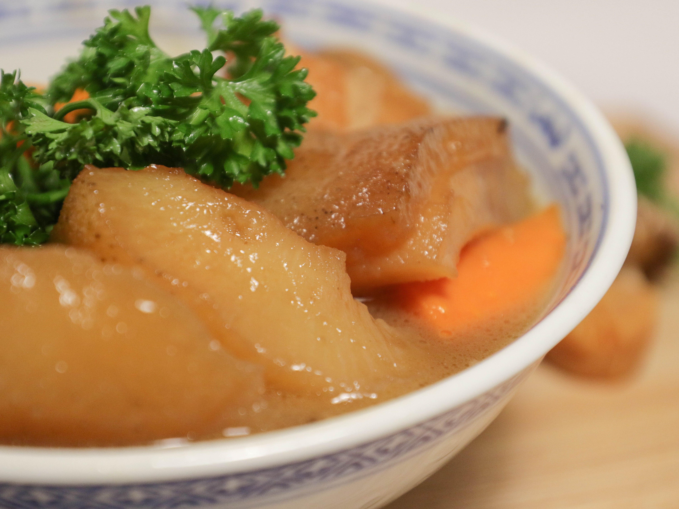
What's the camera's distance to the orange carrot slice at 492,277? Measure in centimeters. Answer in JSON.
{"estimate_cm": 14.7}
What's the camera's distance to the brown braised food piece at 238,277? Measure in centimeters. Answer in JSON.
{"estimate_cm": 12.0}
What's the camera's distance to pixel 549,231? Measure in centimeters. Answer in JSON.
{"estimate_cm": 15.5}
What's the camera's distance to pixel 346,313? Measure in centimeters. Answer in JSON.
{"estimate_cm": 12.4}
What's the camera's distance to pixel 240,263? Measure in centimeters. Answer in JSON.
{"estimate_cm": 12.2}
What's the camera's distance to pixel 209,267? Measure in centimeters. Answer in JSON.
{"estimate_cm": 12.0}
